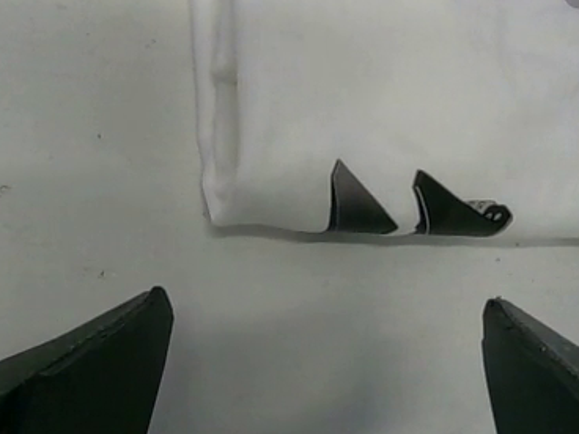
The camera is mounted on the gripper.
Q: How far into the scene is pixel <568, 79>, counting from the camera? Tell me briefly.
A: 23cm from the camera.
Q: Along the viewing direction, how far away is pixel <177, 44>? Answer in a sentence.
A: I'd say 20cm.
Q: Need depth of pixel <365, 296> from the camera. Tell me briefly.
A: Close to 21cm.
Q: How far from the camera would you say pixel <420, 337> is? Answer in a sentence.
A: The depth is 22cm.
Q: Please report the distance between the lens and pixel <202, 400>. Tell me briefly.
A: About 18cm from the camera.
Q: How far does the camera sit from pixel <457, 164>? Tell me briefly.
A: Roughly 20cm.
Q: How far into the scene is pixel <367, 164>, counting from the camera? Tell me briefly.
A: Around 19cm.
